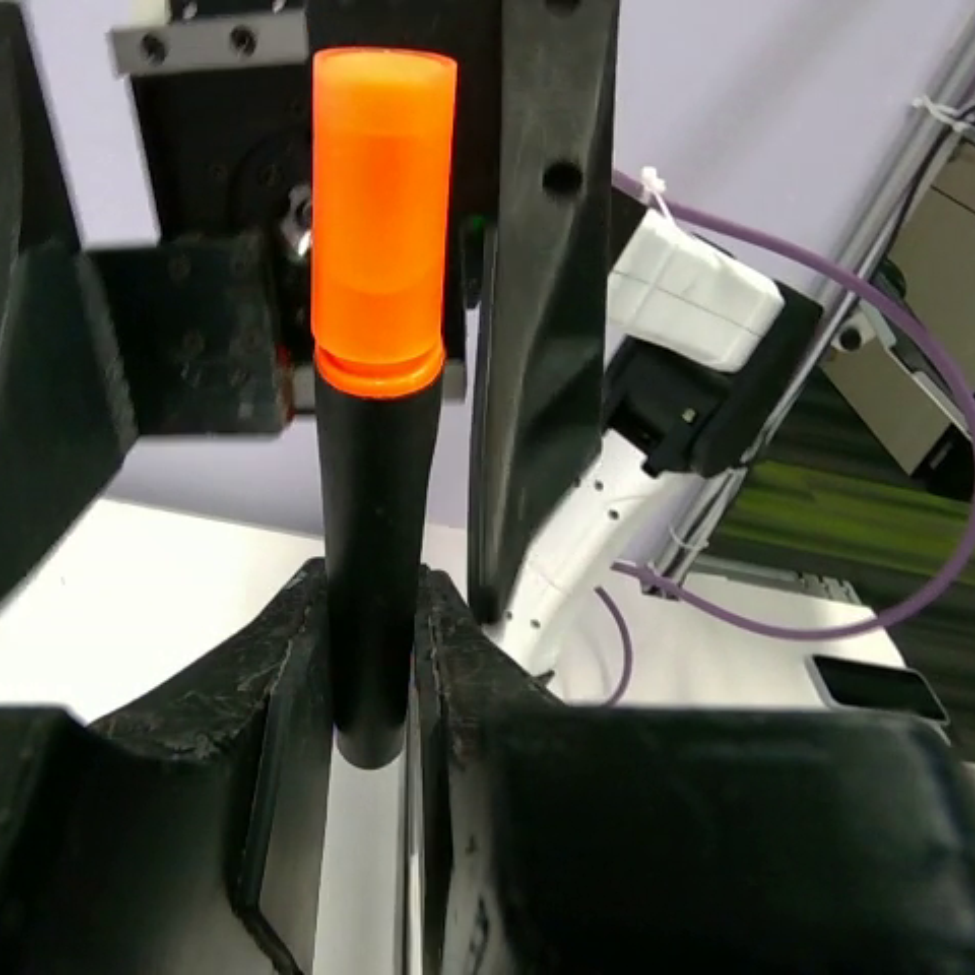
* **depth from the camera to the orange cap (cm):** 8
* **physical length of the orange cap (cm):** 4
